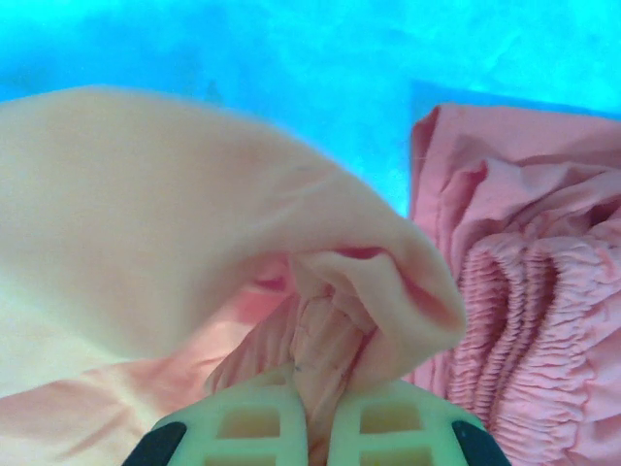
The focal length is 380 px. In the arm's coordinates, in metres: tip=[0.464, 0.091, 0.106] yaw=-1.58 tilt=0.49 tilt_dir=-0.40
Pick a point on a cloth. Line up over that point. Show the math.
Cloth: pixel (516, 198)
Where the gripper would land: (273, 311)
Gap right in the image: about 0.117 m
Gap up in the image: about 0.054 m
Image right, in the arm's axes = (cos(yaw), sin(yaw)) = (cos(-1.58), sin(-1.58)) = (-0.009, -1.000)
Image up, in the arm's axes = (-sin(yaw), cos(yaw)) = (1.000, -0.009)
Move = gap right * image right + gap up * image up = 0.117 * (-0.009, -1.000) + 0.054 * (1.000, -0.009) = (0.053, -0.117) m
Goal = tip + move = (0.464, 0.091) + (0.053, -0.117) = (0.517, -0.026) m
Distance to move = sqrt(0.053^2 + (-0.117)^2) = 0.128 m
Lined up before the move (within 0.02 m)? 0.128 >= 0.02, so no
